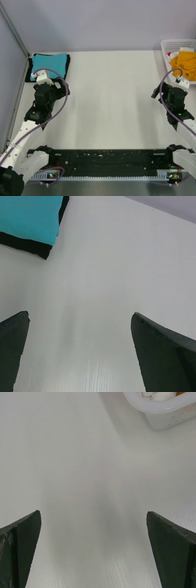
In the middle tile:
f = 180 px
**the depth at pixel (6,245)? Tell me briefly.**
From the lens, pixel (6,245) is about 0.334 meters away.

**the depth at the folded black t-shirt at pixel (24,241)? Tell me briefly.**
From the lens, the folded black t-shirt at pixel (24,241) is about 0.333 meters away.

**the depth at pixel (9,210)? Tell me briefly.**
From the lens, pixel (9,210) is about 0.301 meters away.

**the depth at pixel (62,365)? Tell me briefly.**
From the lens, pixel (62,365) is about 0.310 meters away.

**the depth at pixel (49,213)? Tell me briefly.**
From the lens, pixel (49,213) is about 0.338 meters away.

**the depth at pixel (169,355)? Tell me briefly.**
From the lens, pixel (169,355) is about 0.087 meters away.

